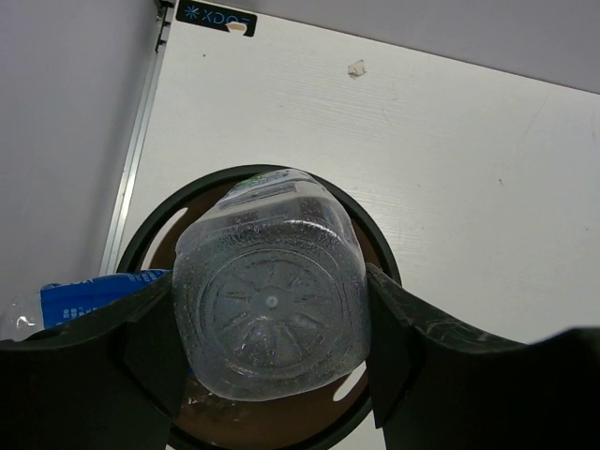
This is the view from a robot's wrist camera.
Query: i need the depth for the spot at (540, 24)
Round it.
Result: 45 centimetres
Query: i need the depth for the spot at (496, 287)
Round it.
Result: 52 centimetres
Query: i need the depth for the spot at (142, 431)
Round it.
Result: 9 centimetres
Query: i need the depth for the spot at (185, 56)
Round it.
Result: 50 centimetres
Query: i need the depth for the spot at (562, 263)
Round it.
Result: 54 centimetres
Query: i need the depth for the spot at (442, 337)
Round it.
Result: 7 centimetres
